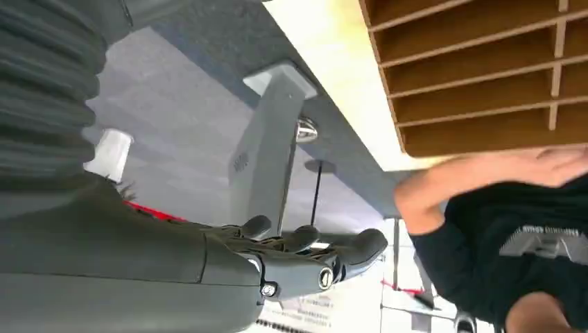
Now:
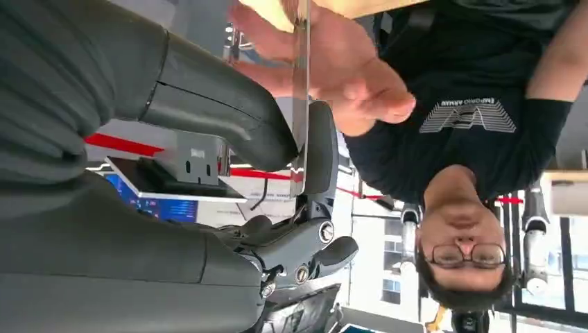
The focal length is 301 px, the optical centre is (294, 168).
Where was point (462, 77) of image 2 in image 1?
[544, 207]
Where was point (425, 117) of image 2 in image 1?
[505, 239]
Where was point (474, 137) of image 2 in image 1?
[560, 267]
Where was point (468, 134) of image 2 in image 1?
[553, 264]
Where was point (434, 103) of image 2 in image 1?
[515, 227]
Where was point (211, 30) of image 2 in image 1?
[285, 123]
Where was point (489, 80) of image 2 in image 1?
[573, 214]
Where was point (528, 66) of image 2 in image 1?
out of view
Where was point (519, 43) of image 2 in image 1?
out of view
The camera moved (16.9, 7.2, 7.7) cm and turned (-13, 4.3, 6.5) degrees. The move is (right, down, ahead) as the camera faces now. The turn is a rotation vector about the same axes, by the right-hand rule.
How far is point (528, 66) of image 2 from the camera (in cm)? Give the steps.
In image 1: out of view, so can't triangulate
Depth by eye ≈ 68.6 cm
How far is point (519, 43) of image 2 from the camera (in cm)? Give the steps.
In image 1: out of view, so can't triangulate
Depth by eye ≈ 66.1 cm
